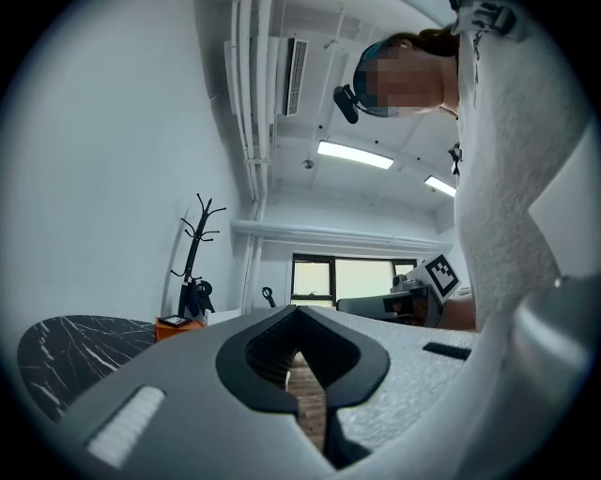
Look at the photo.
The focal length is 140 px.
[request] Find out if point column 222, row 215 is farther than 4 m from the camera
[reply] No.
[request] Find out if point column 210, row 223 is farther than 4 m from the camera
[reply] No.
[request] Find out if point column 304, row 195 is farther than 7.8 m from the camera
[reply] No.
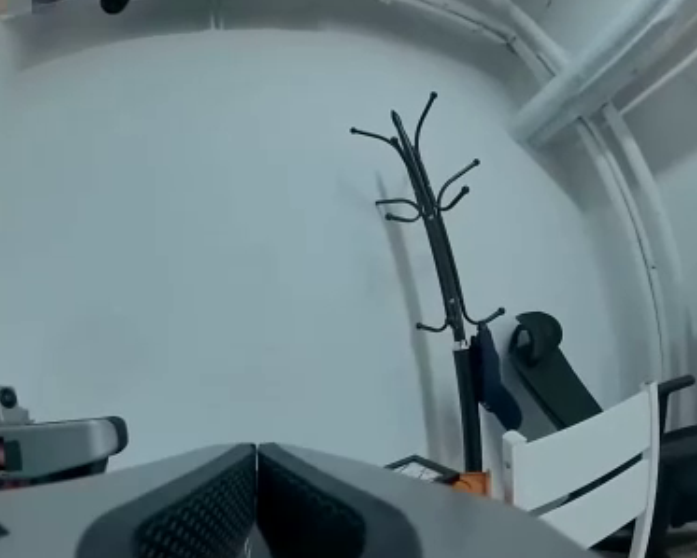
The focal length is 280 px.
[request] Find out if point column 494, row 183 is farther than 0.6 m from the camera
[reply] Yes.
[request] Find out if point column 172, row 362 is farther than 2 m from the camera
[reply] No.
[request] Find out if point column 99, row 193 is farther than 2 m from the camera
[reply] No.
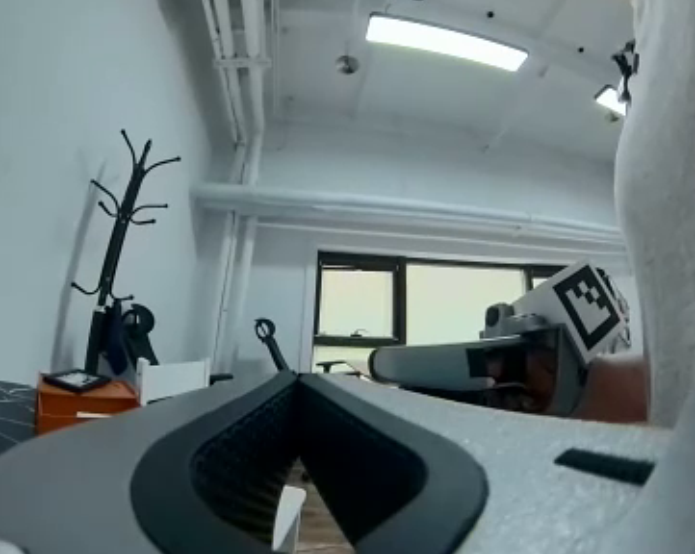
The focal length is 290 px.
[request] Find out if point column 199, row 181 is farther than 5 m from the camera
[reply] No.
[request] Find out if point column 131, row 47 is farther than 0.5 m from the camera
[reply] Yes.
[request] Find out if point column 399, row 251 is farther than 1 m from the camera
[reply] Yes.
